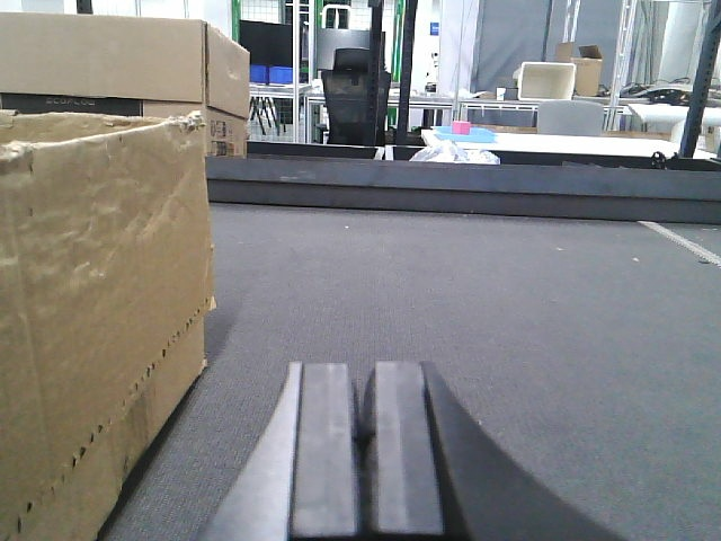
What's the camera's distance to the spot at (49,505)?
About 228 mm.
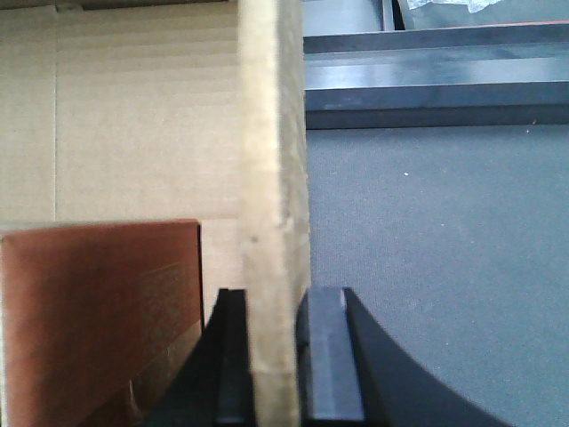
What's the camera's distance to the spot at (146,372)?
About 192 mm.
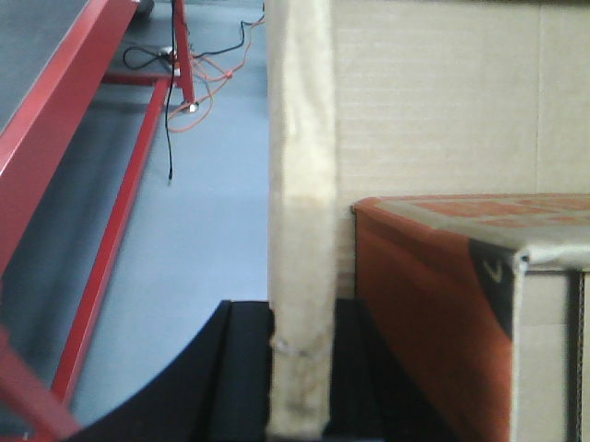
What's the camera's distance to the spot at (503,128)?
About 257 mm.
